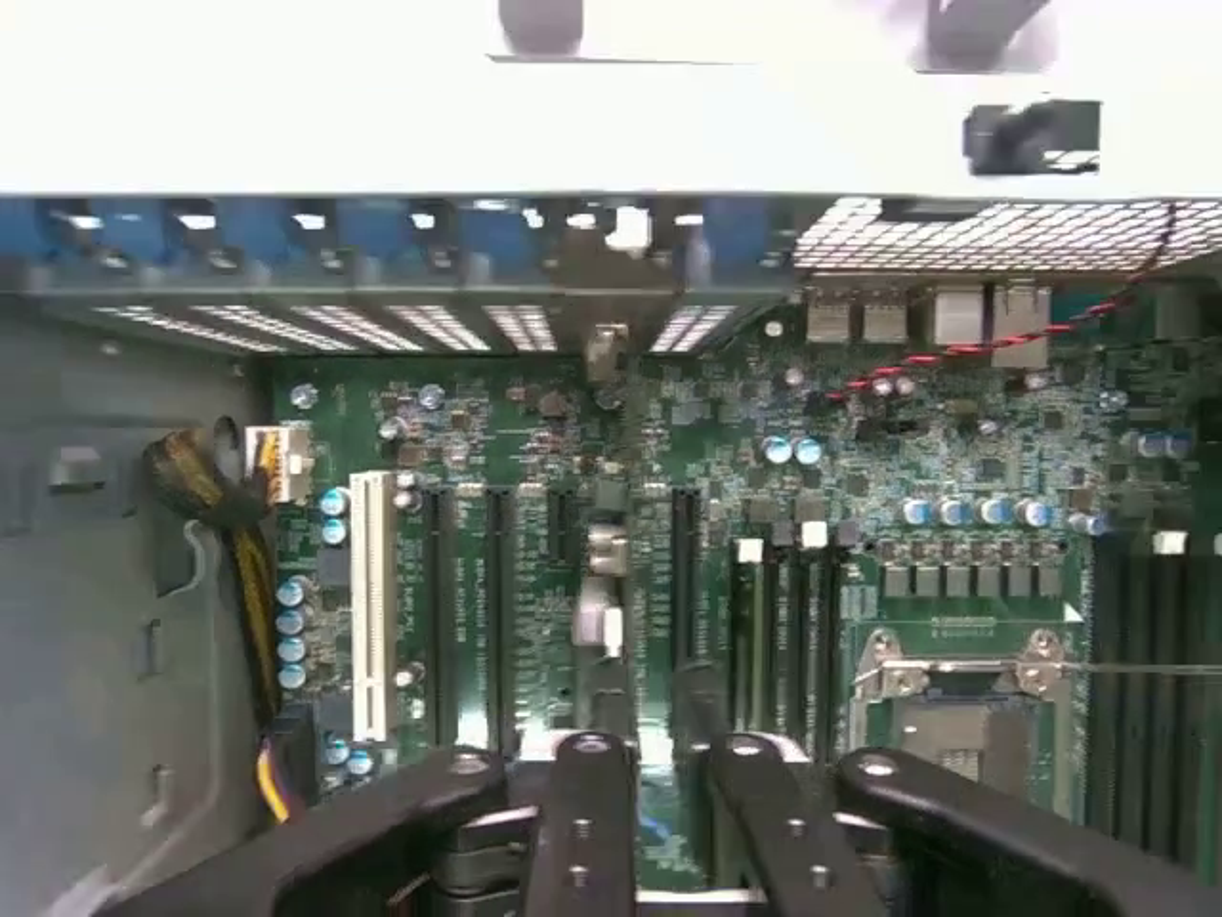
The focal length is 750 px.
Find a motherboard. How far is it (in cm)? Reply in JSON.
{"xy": [854, 535], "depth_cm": 24.4}
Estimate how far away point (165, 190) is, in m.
0.10
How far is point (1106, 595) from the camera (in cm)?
25.5
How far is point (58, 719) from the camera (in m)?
0.16
